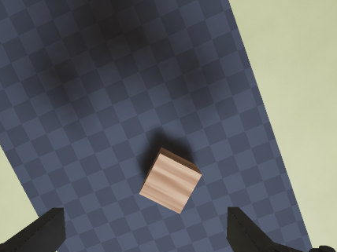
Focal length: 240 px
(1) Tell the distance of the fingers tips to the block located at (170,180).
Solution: Approximately 6.6 cm.
